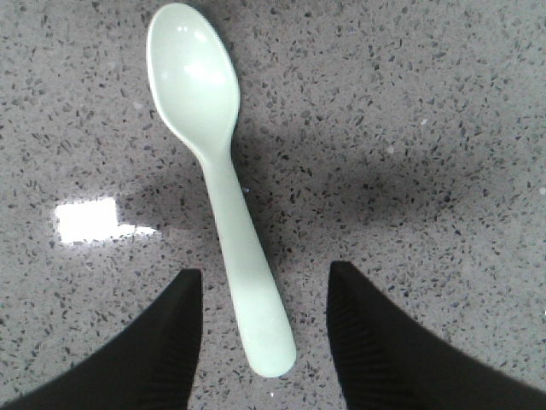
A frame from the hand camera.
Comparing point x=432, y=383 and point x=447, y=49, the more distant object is point x=447, y=49.
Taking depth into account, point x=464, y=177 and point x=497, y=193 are 0.7 inches apart.
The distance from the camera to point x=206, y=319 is 7.2 inches.
